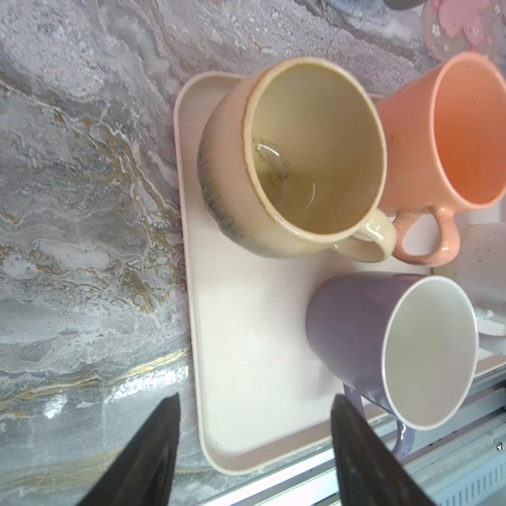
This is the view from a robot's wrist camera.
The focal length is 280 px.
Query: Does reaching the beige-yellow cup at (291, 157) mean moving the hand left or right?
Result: right
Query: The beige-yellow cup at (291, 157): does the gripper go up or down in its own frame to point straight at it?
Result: up
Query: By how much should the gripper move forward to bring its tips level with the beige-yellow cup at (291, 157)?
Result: approximately 150 mm
